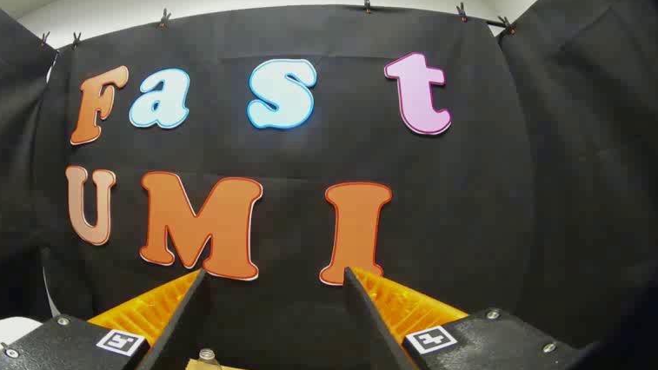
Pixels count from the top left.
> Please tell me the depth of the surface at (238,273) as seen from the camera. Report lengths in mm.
Approx. 647 millimeters
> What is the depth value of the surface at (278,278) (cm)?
Approx. 65.2 centimeters
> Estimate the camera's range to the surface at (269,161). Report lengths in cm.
Approx. 67.3 centimeters
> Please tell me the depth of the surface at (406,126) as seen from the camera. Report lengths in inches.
Approx. 27.7 inches
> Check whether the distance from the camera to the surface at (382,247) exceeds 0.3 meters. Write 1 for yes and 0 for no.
1
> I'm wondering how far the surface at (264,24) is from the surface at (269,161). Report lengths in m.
Approx. 0.501 meters
